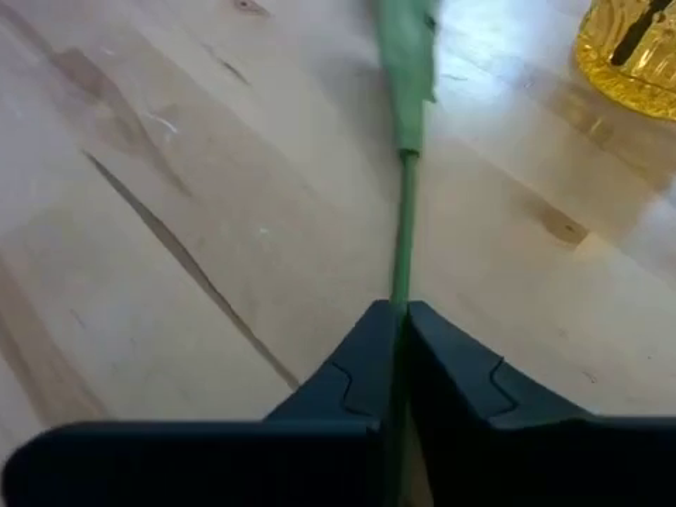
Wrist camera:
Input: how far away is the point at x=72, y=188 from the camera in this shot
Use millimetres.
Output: It's 140 mm away.
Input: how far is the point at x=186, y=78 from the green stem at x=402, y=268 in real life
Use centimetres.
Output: Best guess: 10.6 cm.
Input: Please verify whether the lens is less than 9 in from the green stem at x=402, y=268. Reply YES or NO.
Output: YES.
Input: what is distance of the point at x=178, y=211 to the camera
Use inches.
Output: It's 5.3 in away.
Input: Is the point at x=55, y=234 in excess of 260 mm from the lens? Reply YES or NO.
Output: NO.
